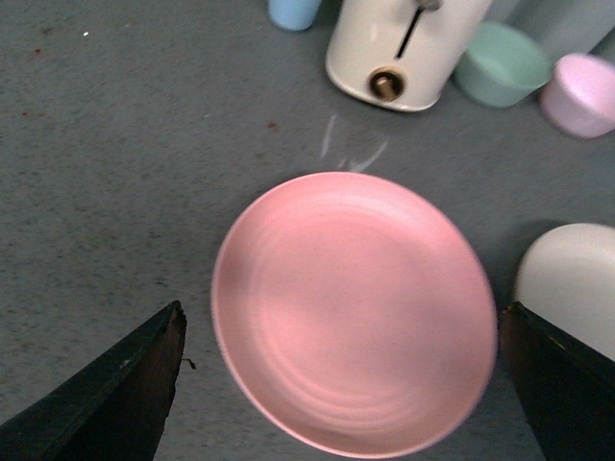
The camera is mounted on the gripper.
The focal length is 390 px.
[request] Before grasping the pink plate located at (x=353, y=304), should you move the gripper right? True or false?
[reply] True
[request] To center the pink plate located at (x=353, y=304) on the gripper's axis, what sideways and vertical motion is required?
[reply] Right: 30 millimetres, down: 141 millimetres
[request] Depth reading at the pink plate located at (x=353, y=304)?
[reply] Approximately 321 millimetres
